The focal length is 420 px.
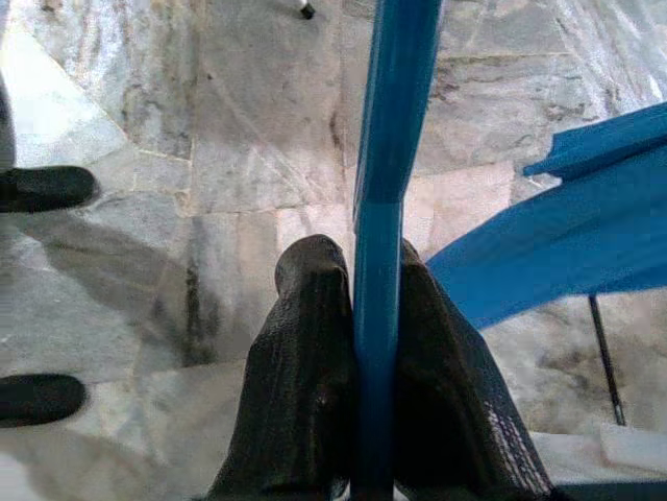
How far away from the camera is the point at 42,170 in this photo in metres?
0.64

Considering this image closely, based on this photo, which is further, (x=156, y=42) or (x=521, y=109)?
(x=521, y=109)

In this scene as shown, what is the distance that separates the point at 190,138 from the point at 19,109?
10.20 inches

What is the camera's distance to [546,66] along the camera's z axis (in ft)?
4.03

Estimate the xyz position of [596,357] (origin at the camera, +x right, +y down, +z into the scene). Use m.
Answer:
(0.637, 0.264, 1.018)

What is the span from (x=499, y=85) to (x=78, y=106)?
990 millimetres

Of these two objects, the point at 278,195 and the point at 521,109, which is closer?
the point at 278,195

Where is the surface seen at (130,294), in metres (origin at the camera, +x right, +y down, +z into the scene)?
(-0.321, 0.074, 0.670)

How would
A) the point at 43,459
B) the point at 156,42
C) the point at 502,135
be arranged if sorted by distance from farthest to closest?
the point at 502,135, the point at 156,42, the point at 43,459

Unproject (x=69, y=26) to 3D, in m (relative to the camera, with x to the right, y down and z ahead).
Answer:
(-0.459, -0.385, 0.732)

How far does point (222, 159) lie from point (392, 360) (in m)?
0.77

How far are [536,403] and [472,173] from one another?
0.54 metres

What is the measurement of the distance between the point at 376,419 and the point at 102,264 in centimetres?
70.6

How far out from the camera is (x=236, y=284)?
2.418ft

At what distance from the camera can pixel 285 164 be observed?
2.712ft

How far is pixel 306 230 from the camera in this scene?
81.3 centimetres

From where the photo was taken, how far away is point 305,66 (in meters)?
0.90

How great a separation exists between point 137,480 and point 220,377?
0.595 feet

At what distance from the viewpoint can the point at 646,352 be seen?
109.1 cm

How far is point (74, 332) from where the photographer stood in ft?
2.06

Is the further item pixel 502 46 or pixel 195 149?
pixel 502 46

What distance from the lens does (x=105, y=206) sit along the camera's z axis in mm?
686

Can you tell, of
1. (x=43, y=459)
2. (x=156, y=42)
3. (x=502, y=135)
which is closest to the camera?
(x=43, y=459)
